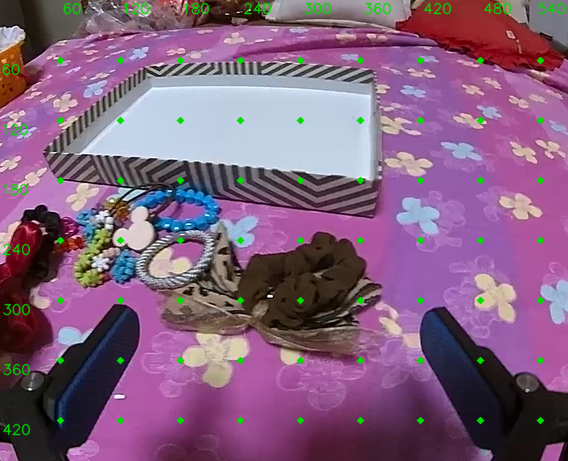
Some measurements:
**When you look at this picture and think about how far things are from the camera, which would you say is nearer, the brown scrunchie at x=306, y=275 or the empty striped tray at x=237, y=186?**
brown scrunchie

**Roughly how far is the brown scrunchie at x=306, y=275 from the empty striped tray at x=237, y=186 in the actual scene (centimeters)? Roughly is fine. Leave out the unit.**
10

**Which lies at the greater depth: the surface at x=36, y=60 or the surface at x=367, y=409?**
surface at x=36, y=60

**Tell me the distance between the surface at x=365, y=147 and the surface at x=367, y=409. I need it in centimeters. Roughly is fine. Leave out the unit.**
24

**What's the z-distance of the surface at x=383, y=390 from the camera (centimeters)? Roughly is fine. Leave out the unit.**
16

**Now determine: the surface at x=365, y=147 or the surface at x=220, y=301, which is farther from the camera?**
surface at x=365, y=147

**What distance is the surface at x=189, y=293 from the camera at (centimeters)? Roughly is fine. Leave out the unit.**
20

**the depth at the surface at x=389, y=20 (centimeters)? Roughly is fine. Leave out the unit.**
75

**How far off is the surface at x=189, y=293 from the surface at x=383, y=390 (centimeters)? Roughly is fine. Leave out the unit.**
13

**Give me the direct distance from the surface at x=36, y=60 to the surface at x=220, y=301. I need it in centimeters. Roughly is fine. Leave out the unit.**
92

